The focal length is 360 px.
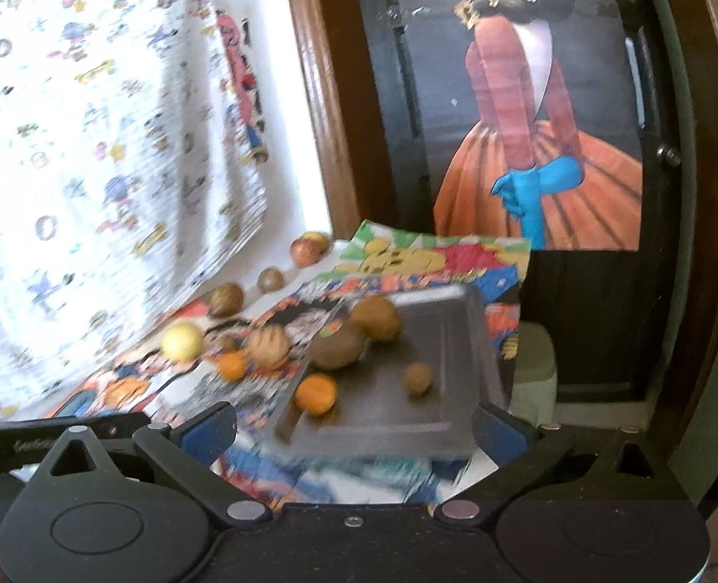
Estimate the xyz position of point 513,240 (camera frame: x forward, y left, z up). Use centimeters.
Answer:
(68.3, -30.9, 10.6)

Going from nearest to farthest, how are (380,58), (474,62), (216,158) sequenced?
(216,158)
(474,62)
(380,58)

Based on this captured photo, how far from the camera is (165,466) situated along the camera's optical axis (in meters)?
0.06

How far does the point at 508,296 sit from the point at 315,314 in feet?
0.90

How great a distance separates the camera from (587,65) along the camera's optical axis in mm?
649

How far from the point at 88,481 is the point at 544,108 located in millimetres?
993

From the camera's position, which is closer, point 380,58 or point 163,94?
point 163,94

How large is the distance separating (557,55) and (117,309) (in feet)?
3.48

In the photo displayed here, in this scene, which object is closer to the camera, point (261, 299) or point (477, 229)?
point (261, 299)

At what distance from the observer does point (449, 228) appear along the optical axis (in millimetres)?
962

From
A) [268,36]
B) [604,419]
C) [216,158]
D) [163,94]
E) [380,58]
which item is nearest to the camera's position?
[163,94]

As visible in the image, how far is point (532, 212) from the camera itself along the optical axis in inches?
34.03

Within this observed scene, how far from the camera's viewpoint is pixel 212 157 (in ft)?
1.92

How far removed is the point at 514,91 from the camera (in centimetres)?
75.1

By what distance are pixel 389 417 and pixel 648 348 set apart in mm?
1055

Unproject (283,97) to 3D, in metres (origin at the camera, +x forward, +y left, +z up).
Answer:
(0.744, 0.171, 0.448)

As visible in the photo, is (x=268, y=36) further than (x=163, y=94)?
Yes

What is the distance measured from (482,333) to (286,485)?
9.68 inches

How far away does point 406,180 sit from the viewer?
37.19 inches

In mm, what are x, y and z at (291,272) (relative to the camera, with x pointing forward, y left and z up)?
(737, 138, 39)

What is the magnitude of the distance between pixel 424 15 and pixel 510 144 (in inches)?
16.00

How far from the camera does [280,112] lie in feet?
2.47

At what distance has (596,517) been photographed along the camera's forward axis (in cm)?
4.4
